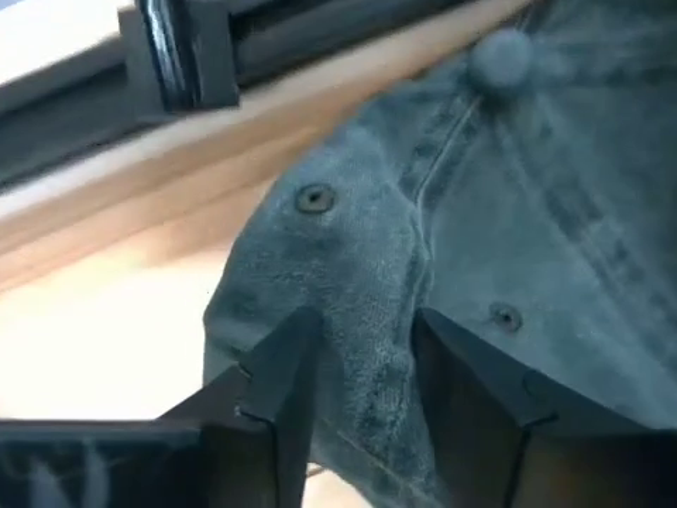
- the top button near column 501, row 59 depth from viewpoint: 13cm
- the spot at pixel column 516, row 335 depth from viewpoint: 13cm
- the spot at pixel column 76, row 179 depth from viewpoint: 13cm
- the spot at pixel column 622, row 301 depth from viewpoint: 14cm
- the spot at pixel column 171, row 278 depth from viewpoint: 14cm
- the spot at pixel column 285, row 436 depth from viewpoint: 7cm
